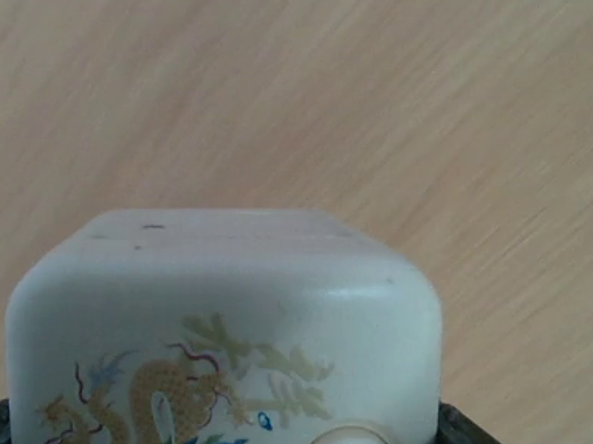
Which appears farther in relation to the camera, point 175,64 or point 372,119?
point 175,64

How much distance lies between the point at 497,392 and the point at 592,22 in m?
0.131

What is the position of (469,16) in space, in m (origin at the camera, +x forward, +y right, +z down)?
(0.235, 0.064, -0.077)

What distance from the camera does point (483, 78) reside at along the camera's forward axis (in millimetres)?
231

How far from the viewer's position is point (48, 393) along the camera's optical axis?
7.0 centimetres

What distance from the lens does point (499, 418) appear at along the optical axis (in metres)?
0.217

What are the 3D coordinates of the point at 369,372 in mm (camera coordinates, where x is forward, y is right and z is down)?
(76, 9, 18)

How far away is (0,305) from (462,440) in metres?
0.307

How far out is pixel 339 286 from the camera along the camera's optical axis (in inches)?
2.93

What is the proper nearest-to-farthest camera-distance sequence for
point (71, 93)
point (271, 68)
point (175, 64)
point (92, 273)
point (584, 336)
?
point (92, 273) → point (584, 336) → point (271, 68) → point (175, 64) → point (71, 93)

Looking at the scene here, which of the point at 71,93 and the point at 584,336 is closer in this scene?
the point at 584,336

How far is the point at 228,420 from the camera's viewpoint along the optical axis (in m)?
0.073

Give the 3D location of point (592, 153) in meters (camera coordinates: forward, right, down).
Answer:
(0.215, 0.098, -0.023)

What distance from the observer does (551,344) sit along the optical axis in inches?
8.40

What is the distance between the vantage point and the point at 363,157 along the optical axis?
24.6cm

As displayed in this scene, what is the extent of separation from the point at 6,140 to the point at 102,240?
29.2 centimetres

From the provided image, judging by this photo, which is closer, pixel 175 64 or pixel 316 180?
pixel 316 180

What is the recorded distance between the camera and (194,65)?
0.928 feet

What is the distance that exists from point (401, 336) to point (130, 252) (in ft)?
0.116

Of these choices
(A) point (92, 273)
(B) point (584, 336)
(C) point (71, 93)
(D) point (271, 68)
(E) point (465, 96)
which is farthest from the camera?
(C) point (71, 93)

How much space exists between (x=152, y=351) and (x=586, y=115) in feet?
0.630

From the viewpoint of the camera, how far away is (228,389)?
72mm

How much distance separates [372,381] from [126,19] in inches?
10.88
